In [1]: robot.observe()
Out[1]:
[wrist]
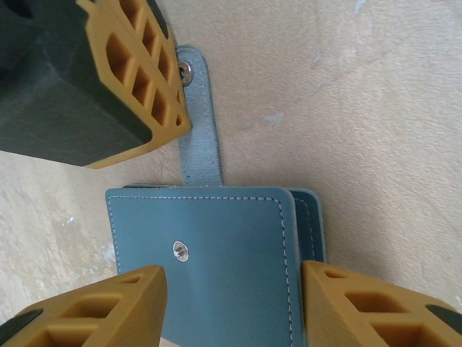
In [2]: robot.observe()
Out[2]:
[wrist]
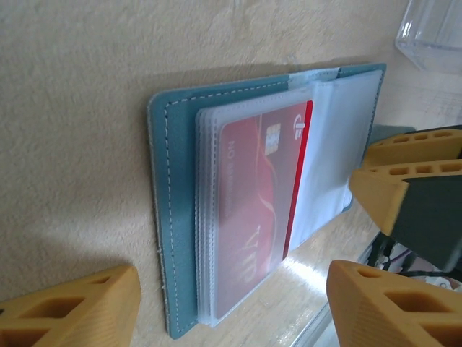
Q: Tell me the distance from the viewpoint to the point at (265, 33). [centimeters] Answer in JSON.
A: {"value_cm": 9.7}
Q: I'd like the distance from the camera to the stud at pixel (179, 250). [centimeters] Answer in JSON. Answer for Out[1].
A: {"value_cm": 11.7}
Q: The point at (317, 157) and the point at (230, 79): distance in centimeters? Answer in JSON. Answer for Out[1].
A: {"value_cm": 4.4}
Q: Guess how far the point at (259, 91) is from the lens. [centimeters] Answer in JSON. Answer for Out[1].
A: {"value_cm": 10.3}
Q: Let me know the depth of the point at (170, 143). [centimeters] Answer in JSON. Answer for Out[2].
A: {"value_cm": 7.9}
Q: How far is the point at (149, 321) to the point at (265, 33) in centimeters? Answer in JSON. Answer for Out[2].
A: {"value_cm": 11.5}
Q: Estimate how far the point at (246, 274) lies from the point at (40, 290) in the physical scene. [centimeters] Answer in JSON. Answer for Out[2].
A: {"value_cm": 7.7}
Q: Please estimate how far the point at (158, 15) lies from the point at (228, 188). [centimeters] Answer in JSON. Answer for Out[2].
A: {"value_cm": 5.3}
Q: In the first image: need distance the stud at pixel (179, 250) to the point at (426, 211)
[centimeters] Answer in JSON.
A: {"value_cm": 8.9}
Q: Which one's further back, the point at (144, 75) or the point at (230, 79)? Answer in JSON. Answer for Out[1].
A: {"value": "point at (230, 79)"}
